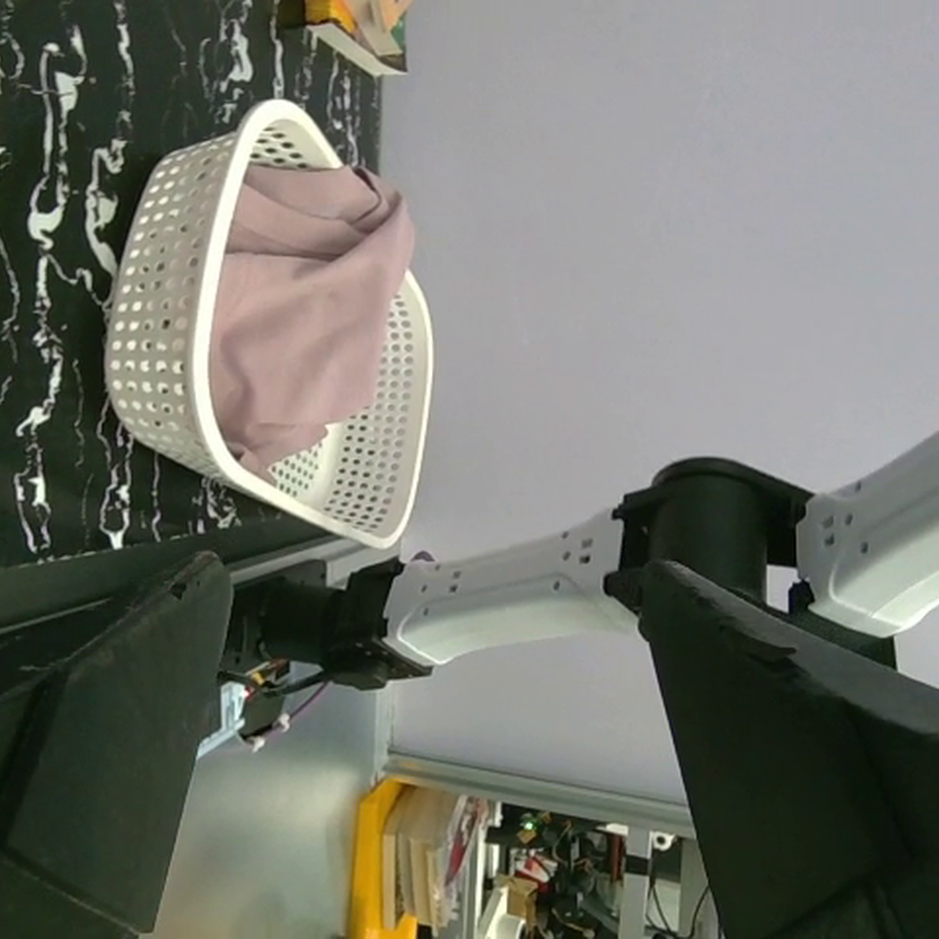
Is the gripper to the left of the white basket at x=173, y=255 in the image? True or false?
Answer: false
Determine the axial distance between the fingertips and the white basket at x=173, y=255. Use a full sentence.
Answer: The fingertips would draw even with the white basket at x=173, y=255 after a forward move of 27.6 cm.
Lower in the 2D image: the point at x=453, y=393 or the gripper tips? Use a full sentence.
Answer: In the 2D image, the gripper tips appear lower than the point at x=453, y=393.
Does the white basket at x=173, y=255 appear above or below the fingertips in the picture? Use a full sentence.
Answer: The white basket at x=173, y=255 appears above the fingertips in the picture.
